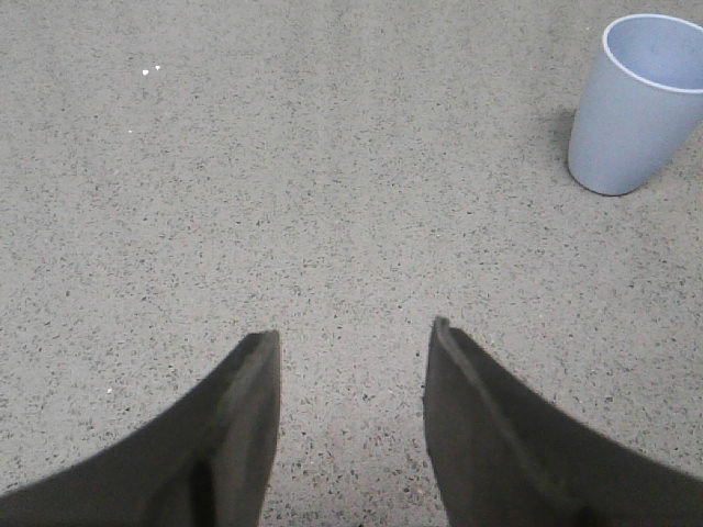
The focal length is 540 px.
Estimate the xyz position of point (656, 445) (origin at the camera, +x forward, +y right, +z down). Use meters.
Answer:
(0.292, 0.164, 0.111)

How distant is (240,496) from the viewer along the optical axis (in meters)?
0.086

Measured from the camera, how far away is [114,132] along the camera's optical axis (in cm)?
43.1

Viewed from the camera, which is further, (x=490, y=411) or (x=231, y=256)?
(x=231, y=256)

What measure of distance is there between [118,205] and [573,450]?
37.5 centimetres

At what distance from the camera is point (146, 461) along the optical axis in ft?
0.225

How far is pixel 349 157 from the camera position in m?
0.417

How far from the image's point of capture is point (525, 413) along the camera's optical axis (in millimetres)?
80

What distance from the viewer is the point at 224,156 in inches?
16.41

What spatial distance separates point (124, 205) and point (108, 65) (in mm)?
170

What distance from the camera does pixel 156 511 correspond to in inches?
2.35

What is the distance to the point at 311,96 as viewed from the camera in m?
0.460

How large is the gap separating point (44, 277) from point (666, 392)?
1.263ft

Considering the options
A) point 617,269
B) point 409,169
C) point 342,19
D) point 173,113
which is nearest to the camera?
point 617,269

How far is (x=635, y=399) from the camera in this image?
12.10 inches

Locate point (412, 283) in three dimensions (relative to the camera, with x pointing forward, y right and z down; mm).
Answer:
(351, 39, 29)

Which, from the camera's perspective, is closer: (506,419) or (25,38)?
(506,419)

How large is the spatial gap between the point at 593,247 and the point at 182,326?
0.901ft

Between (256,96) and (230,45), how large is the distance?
77 mm

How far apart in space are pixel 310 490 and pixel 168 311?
0.454 feet

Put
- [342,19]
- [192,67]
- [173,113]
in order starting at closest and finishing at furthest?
[173,113]
[192,67]
[342,19]

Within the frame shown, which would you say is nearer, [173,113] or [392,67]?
[173,113]

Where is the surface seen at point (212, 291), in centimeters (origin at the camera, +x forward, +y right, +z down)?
(34.6, -9.0, 3.4)
